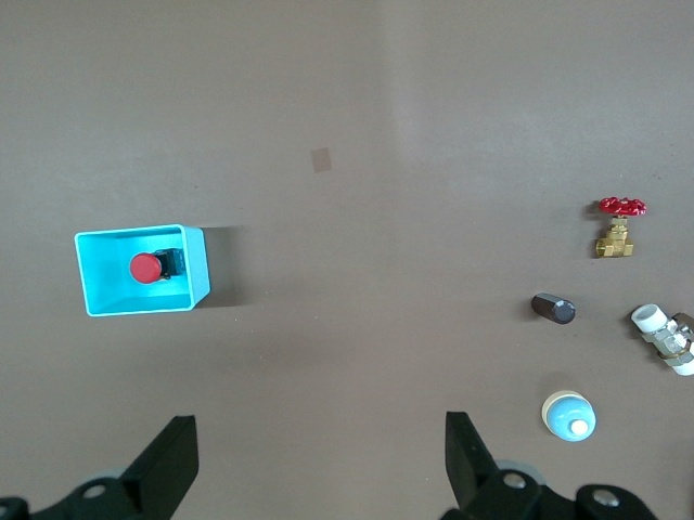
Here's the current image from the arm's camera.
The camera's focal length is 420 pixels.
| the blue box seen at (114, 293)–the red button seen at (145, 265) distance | 0.10 m |
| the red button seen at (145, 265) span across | 0.04 m |
